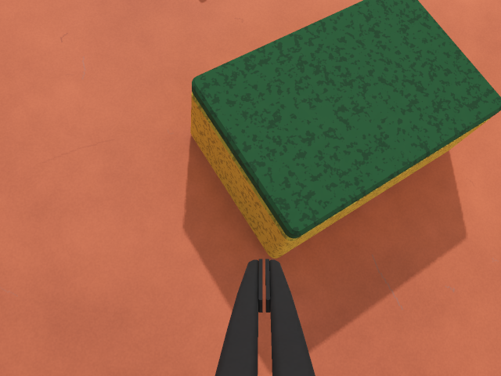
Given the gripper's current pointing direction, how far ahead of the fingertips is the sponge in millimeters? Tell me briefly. Roughly 32 millimetres.
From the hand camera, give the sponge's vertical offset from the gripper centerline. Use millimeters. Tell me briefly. Roughly 38 millimetres up.
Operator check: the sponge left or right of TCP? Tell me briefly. My answer: right.
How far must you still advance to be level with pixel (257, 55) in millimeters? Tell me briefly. That'd be 43 millimetres.
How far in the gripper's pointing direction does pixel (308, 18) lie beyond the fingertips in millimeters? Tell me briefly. Approximately 109 millimetres.
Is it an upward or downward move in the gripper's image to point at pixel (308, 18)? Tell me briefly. Direction: up.
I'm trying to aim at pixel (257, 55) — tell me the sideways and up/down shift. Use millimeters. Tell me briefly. Just 3 millimetres to the left and 57 millimetres up.
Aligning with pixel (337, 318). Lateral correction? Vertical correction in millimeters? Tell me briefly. Jog 28 millimetres to the right and 34 millimetres down.
